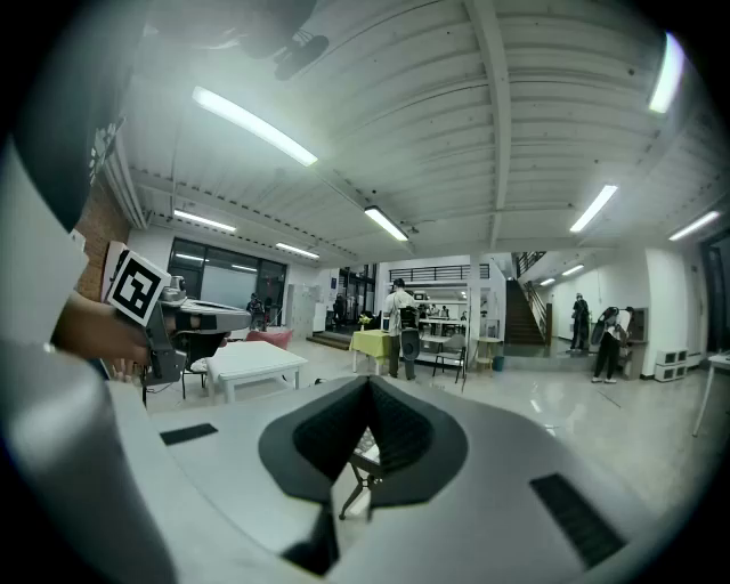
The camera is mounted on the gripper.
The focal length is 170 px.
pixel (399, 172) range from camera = 1.86 m.
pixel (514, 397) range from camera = 1.75 m.
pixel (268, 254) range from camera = 4.82 m.
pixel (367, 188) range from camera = 2.21 m.
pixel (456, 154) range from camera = 1.44 m.
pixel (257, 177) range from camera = 1.84 m.
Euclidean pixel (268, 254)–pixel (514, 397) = 6.57 m.
